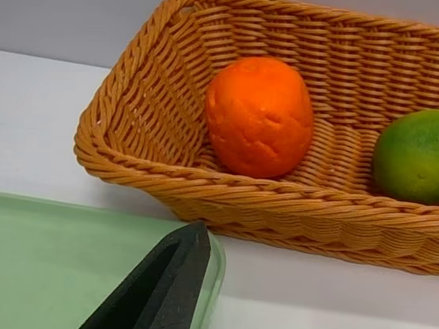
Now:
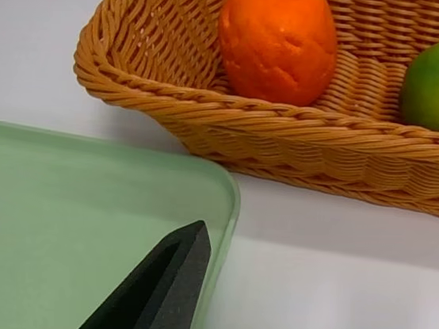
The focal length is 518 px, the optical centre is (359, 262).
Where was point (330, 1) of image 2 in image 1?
[306, 77]
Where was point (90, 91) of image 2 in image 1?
[89, 170]
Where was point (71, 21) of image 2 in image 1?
[67, 95]
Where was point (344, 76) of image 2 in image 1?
[321, 143]
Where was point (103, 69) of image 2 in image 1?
[101, 150]
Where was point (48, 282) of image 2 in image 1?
out of view
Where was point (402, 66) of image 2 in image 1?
[375, 132]
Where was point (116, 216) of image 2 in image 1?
[109, 278]
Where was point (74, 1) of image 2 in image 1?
[70, 76]
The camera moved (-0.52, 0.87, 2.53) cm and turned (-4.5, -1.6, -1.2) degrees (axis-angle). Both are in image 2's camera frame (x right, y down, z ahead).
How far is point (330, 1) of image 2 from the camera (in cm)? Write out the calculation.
Match in image 1: (306, 77)
Lens distortion: small
Without the rotation = (306, 77) rotated by (4.5, 1.6, 1.2) degrees = (324, 29)
Shift in y = 29 - 1 = 28 px
Pixels from centre = 29 - 262 = -233 px
Depth = (focal length * move down - pixels from centre * move ahead) / shift = (518 * 0.87 - (-233) * 2.53) / 28 = (450.66 - (-589.49)) / 28 = 1040.15 / 28 = 37.1 cm
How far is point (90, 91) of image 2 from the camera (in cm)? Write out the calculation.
Match in image 1: (89, 170)
Lens distortion: small
Without the rotation = (89, 170) rotated by (4.5, 1.6, 1.2) degrees = (105, 123)
Shift in y = 123 - 91 = 32 px
Pixels from centre = 123 - 262 = -139 px
Depth = (focal length * move down - pixels from centre * move ahead) / shift = (518 * 0.87 - (-139) * 2.53) / 32 = (450.66 - (-351.67)) / 32 = 802.33 / 32 = 25.1 cm
